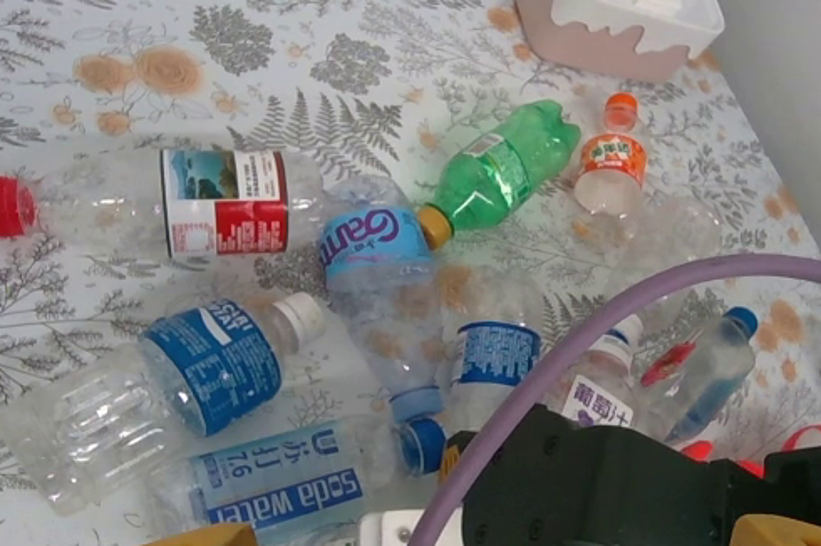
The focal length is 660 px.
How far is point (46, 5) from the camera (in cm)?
42.9
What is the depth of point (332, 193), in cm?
46.0
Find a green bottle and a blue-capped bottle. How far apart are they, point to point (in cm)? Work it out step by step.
Green bottle: at (493, 176), depth: about 47.9 cm
Blue-capped bottle: at (377, 260), depth: about 41.7 cm
Offset across the image: about 9.9 cm
Depth offset = 47.9 - 41.7 = 6.2 cm
Straight-line distance = sqrt(offset across the image^2 + depth offset^2) = sqrt(9.9^2 + 6.2^2) = 11.7 cm
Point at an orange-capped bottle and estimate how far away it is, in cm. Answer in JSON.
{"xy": [609, 188], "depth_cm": 55.4}
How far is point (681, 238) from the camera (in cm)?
62.9
